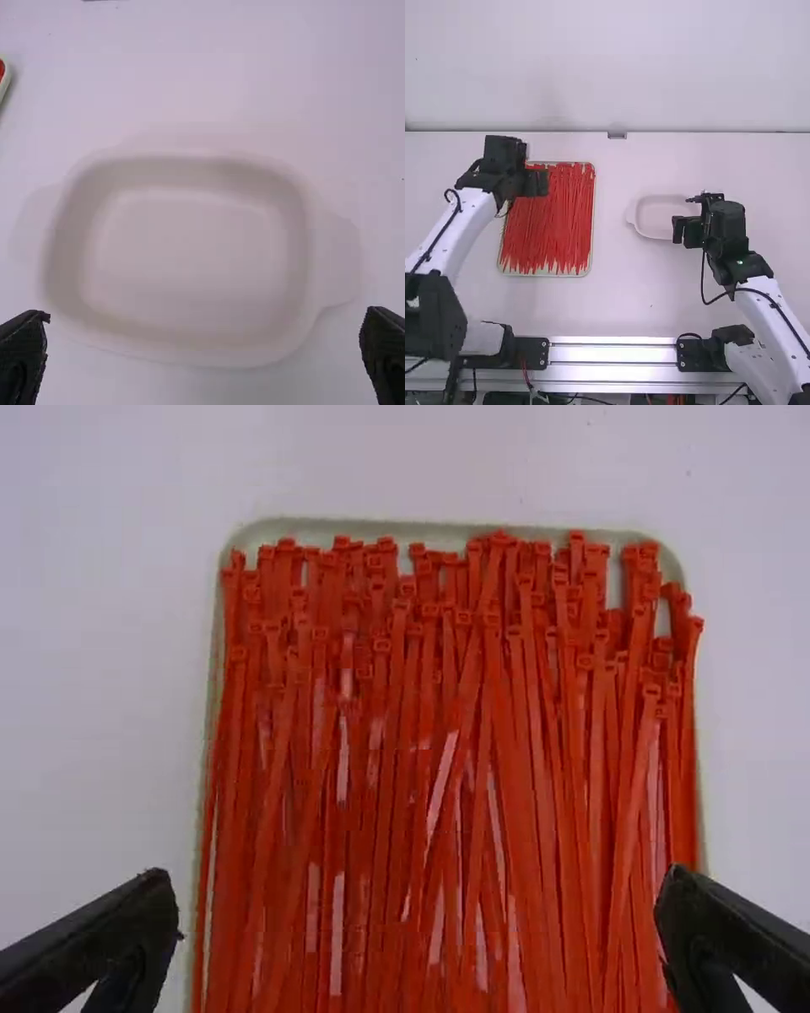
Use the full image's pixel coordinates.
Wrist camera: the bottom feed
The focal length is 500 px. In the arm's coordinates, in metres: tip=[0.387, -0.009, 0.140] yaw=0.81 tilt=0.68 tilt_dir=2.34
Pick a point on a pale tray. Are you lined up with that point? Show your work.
Pale tray: at (253, 531)
Where the gripper would land if lowered vertically: (407, 852)
Offset right in the image ≈ -0.086 m
Offset up in the image ≈ 0.175 m
Image right, in the arm's axes = (cos(yaw), sin(yaw)) = (cos(0.81), sin(0.81)) = (0.689, 0.724)
Image up, in the arm's axes = (-sin(yaw), cos(yaw)) = (-0.724, 0.689)
Move = offset right × image right + offset up × image up = -0.086 × (0.689, 0.724) + 0.175 × (-0.724, 0.689) = (-0.186, 0.058) m
Goal = tip + move = (0.387, -0.009) + (-0.186, 0.058) = (0.201, 0.049) m
Distance to move = √((-0.186)² + 0.058²) = 0.195 m
Lined up (within 0.02 m)? 0.195 ≥ 0.02, so no
